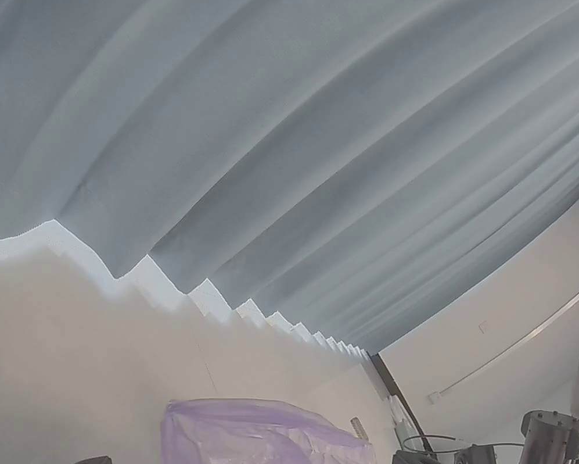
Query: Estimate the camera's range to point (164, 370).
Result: ~44.4 centimetres
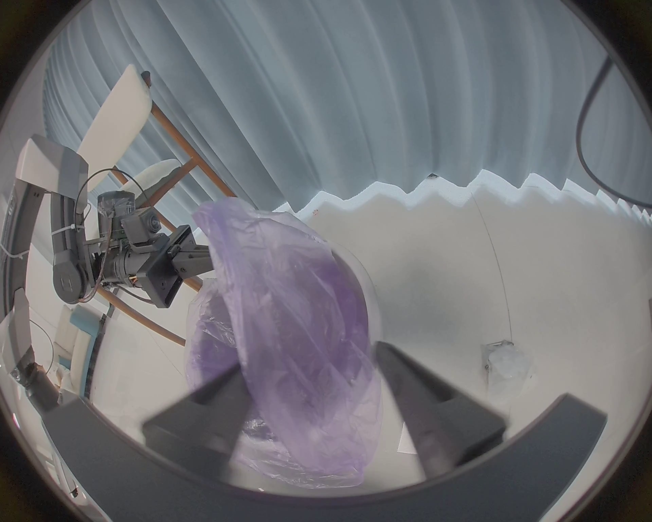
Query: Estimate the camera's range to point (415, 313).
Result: ~32.5 centimetres
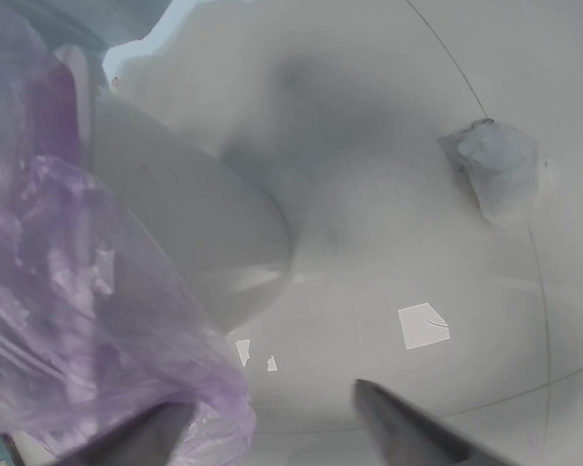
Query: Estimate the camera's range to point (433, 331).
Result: ~22.5 centimetres
